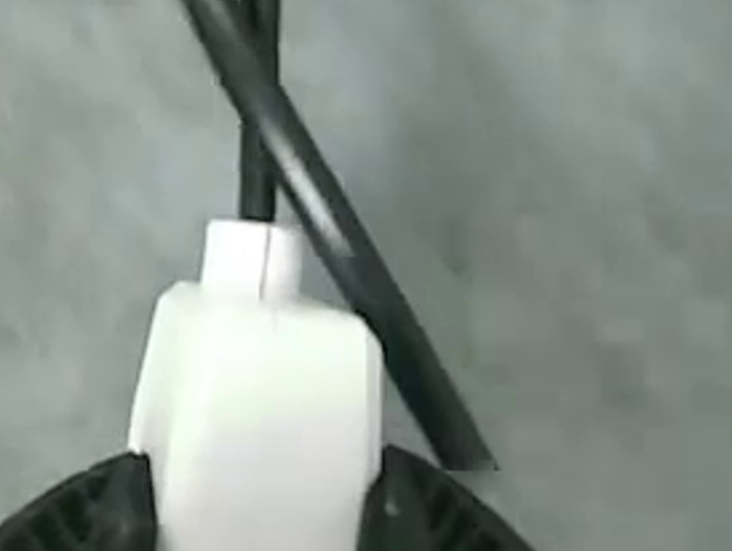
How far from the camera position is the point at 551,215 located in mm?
174

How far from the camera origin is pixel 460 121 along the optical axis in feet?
0.556

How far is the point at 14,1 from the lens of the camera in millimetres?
158

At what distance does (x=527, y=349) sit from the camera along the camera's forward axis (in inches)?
6.99

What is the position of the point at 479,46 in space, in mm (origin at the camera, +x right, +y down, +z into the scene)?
(16, -32, 168)

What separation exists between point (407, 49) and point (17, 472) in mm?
81

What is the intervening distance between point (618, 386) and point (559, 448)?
1.3 cm

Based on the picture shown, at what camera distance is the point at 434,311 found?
0.174 metres

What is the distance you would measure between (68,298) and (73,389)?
1.3cm

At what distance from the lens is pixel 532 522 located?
183 mm

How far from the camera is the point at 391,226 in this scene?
0.171 m

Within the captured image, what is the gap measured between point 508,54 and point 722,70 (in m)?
0.031

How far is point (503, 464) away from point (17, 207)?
0.080 metres

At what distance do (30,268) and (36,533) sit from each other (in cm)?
6.1

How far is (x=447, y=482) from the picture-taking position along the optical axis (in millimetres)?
124

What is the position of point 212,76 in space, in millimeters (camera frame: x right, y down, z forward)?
(-21, -27, 163)

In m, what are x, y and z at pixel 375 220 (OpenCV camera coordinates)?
(0.001, -0.008, 0.171)

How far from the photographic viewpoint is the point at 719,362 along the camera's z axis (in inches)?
7.18
